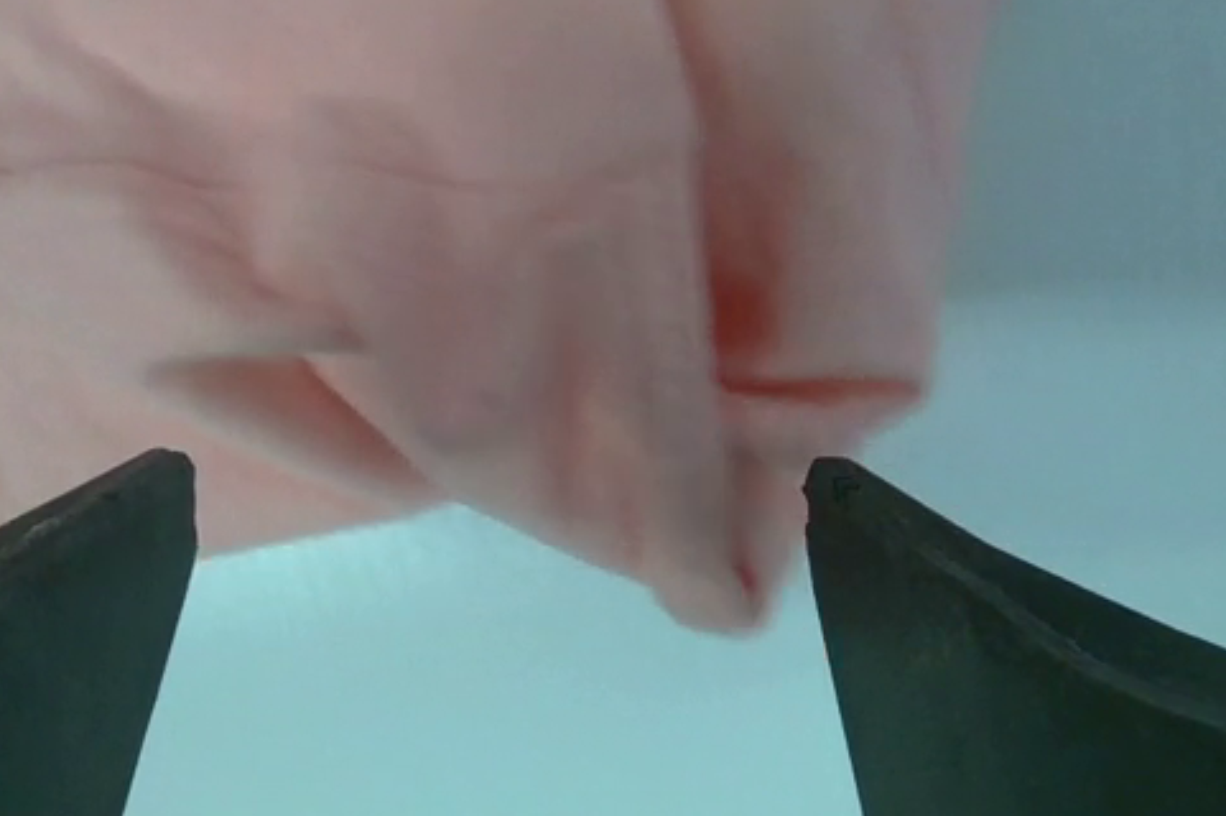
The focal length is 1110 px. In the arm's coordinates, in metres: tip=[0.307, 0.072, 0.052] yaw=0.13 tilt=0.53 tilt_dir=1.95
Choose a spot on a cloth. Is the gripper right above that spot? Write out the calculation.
Cloth: pixel (304, 105)
Going straight down, the gripper lands at: (537, 369)
Offset right in the image ~ -0.038 m
Offset up in the image ~ 0.043 m
Image right, in the arm's axes = (cos(yaw), sin(yaw)) = (cos(0.13), sin(0.13)) = (0.992, 0.130)
Image up, in the arm's axes = (-sin(yaw), cos(yaw)) = (-0.130, 0.992)
Move = offset right * image right + offset up * image up = -0.038 * (0.992, 0.130) + 0.043 * (-0.130, 0.992) = (-0.043, 0.038) m
New position = tip + move = (0.307, 0.072) + (-0.043, 0.038) = (0.264, 0.110) m
Distance to move = sqrt((-0.043)**2 + 0.038**2) = 0.057 m
Lined up (within 0.02 m)? 0.057 >= 0.02, so no
